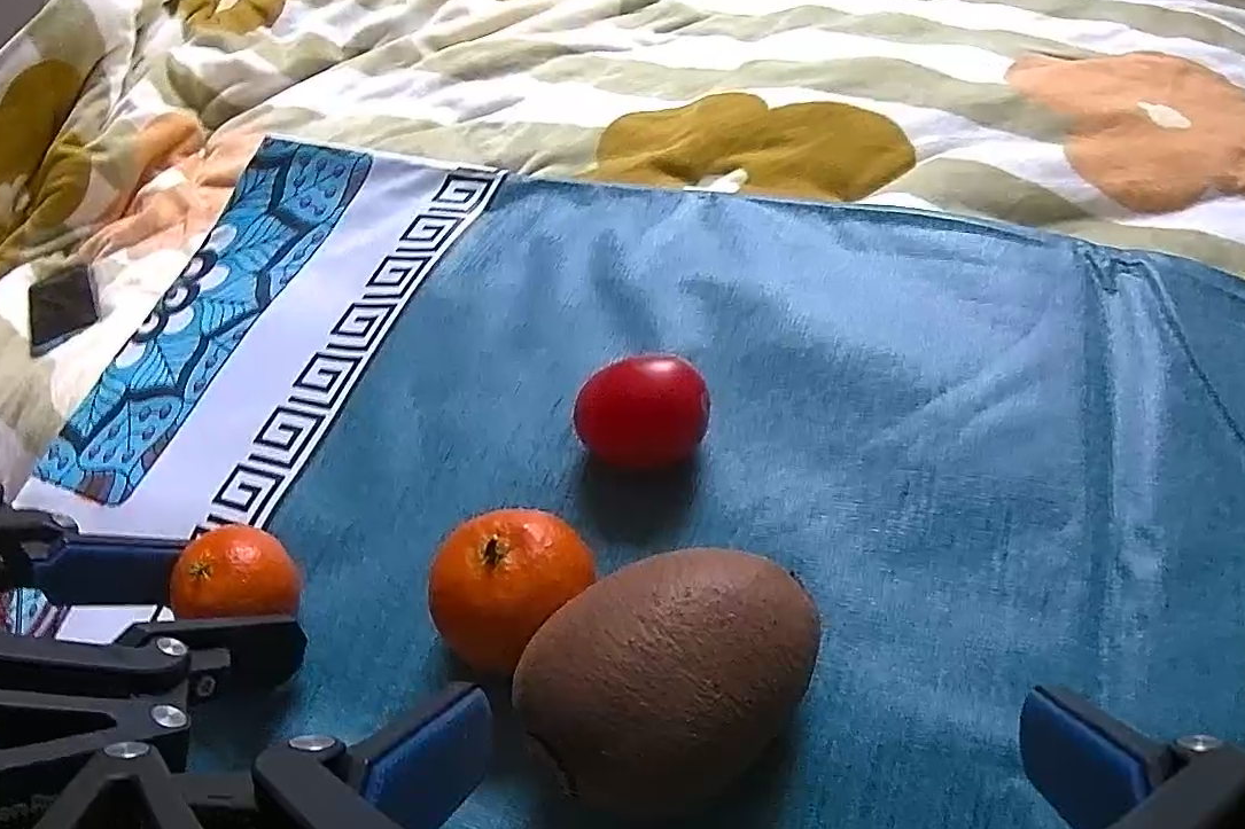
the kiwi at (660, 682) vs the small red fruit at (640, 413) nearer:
the kiwi
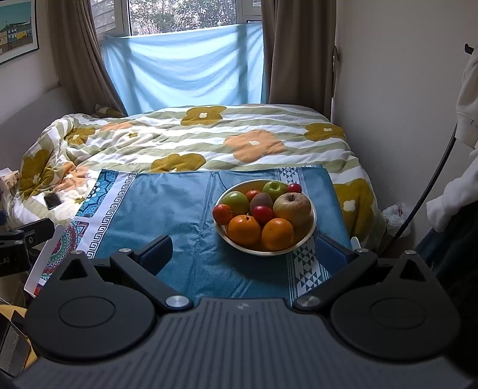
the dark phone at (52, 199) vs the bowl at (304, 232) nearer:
the bowl
